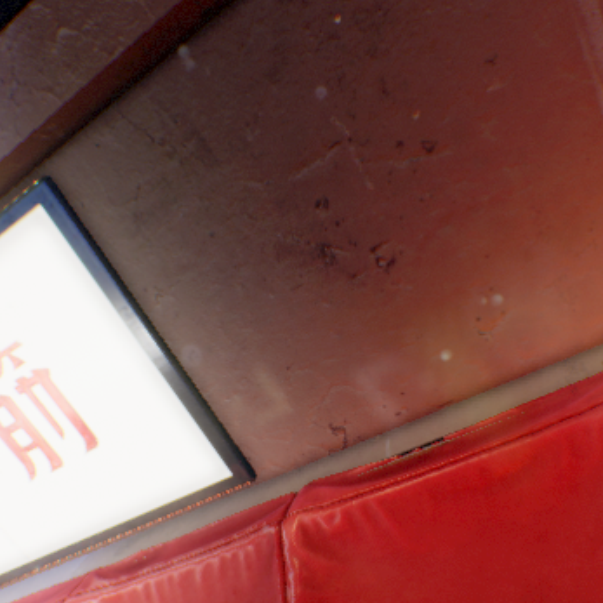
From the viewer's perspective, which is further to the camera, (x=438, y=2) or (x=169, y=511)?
(x=169, y=511)

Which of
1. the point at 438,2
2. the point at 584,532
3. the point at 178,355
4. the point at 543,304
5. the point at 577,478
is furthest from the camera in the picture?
the point at 178,355

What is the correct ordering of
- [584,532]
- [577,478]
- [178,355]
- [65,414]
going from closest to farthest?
[584,532] → [577,478] → [178,355] → [65,414]

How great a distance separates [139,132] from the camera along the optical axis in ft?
7.30

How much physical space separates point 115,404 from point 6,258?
763mm

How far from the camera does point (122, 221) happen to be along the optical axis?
2343 mm

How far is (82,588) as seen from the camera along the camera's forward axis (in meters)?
2.48

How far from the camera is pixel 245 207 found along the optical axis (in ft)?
7.24

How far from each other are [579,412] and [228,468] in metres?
1.54

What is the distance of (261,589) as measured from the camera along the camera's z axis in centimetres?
192

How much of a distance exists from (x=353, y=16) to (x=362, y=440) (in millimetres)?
1563

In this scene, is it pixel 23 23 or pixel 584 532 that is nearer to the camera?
pixel 584 532

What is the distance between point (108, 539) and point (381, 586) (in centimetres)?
175

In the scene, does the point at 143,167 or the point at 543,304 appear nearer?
the point at 543,304

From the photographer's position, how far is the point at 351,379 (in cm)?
230

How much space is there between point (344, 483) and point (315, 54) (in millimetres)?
1520

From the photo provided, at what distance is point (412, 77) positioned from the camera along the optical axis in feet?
6.41

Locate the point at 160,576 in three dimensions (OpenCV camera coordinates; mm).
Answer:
(-598, 1166, 2208)

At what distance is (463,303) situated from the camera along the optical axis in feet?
6.91

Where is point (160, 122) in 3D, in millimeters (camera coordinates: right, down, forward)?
(-513, -629, 2195)

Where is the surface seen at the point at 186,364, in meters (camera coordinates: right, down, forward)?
(-0.51, 0.29, 2.47)

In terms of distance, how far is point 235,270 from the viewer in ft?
7.51

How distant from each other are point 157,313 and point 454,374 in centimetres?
127
